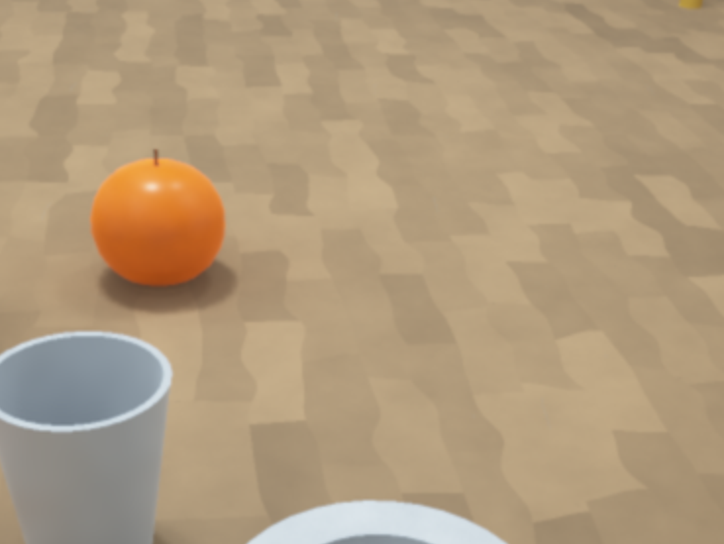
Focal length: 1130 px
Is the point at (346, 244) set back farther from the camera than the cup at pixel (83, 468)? Yes.
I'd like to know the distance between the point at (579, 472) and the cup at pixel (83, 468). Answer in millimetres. 240 millimeters.
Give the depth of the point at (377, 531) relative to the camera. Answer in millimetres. 417 millimeters.
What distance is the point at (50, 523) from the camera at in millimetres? 435 millimeters.
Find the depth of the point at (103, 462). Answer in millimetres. 420 millimeters.
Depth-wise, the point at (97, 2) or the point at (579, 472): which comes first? The point at (579, 472).
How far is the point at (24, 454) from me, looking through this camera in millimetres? 417 millimeters.
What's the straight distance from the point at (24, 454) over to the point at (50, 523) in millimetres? 35 millimeters.
